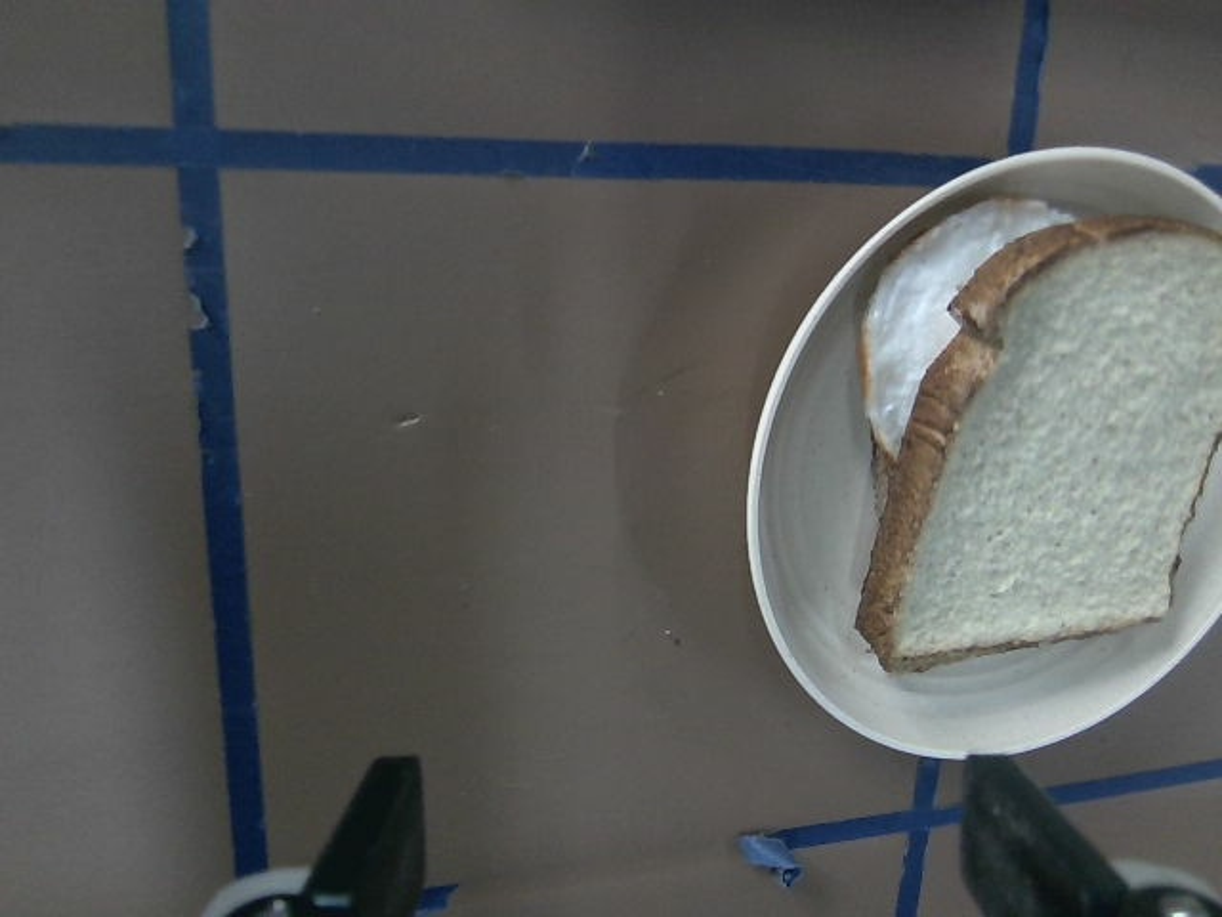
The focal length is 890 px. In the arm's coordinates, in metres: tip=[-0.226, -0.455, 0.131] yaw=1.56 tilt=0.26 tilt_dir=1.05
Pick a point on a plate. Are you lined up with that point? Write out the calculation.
Plate: at (1024, 698)
Going straight down, the gripper lands at: (571, 560)
Offset right in the image: about 0.161 m
Offset up in the image: about -0.066 m
Image right, in the arm's axes = (cos(yaw), sin(yaw)) = (cos(1.56), sin(1.56)) = (0.011, 1.000)
Image up, in the arm's axes = (-sin(yaw), cos(yaw)) = (-1.000, 0.011)
Move = offset right * image right + offset up * image up = 0.161 * (0.011, 1.000) + (-0.066) * (-1.000, 0.011) = (0.068, 0.160) m
Goal = tip + move = (-0.226, -0.455) + (0.068, 0.160) = (-0.158, -0.295) m
Length of the move = sqrt(0.068^2 + 0.160^2) = 0.174 m
Lined up (within 0.02 m)? 0.174 >= 0.02, so no
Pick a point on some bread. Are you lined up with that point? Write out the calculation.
Bread: at (1058, 447)
Going straight down, the gripper lands at: (571, 560)
Offset right in the image: about 0.138 m
Offset up in the image: about 0.034 m
Image right, in the arm's axes = (cos(yaw), sin(yaw)) = (cos(1.56), sin(1.56)) = (0.011, 1.000)
Image up, in the arm's axes = (-sin(yaw), cos(yaw)) = (-1.000, 0.011)
Move = offset right * image right + offset up * image up = 0.138 * (0.011, 1.000) + 0.034 * (-1.000, 0.011) = (-0.032, 0.138) m
Goal = tip + move = (-0.226, -0.455) + (-0.032, 0.138) = (-0.258, -0.317) m
Length of the move = sqrt((-0.032)^2 + 0.138^2) = 0.142 m
Lined up (within 0.02 m)? 0.142 >= 0.02, so no
